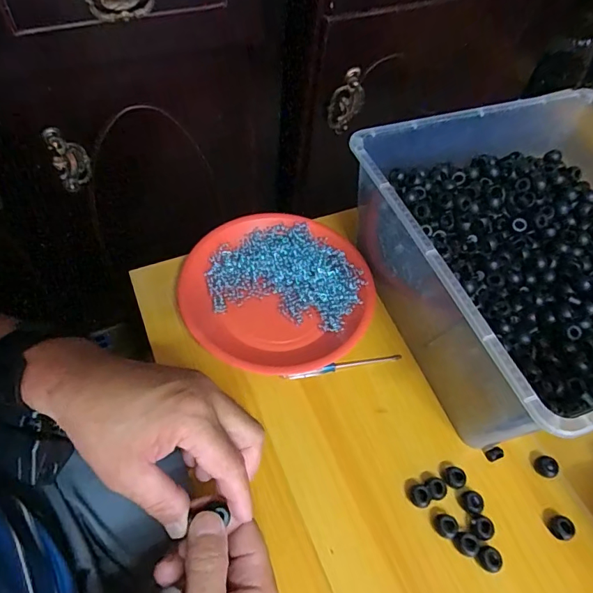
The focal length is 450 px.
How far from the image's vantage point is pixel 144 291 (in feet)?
1.517

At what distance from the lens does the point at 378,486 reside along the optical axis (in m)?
0.381

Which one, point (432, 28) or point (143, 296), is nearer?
point (143, 296)

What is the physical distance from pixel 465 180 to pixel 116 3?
37.9cm

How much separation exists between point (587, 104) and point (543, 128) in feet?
0.145

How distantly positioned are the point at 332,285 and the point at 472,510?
9.28 inches

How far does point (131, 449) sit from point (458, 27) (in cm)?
57.7

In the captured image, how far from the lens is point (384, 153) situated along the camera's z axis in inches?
17.65

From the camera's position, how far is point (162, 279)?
471 mm

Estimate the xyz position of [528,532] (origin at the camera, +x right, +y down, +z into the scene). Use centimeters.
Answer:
(18.7, 19.1, 37.3)

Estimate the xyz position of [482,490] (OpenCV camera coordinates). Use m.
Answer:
(0.157, 0.165, 0.389)

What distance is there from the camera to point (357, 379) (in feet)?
1.418

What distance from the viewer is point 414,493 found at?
37.5 centimetres

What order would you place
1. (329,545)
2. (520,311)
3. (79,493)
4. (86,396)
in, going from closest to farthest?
(86,396)
(329,545)
(79,493)
(520,311)

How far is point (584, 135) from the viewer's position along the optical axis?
508mm

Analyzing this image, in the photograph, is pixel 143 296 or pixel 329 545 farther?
pixel 143 296

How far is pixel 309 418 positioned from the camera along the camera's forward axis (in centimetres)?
40.2

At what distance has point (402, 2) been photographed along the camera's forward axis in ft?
1.605

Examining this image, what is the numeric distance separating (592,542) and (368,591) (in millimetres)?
189

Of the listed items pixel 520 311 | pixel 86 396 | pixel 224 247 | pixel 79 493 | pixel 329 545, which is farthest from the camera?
pixel 224 247

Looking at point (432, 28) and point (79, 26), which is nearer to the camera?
point (79, 26)

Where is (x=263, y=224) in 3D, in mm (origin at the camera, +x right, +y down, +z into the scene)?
(-39, -82, 510)

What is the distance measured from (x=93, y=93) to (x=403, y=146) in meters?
0.340
